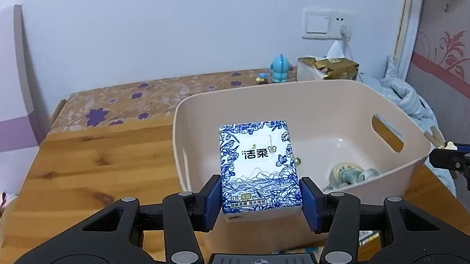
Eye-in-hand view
### Give a pixel on a blue-white tissue pack, and its distance along the optical axis in inches.
(x=257, y=159), 5.9 inches

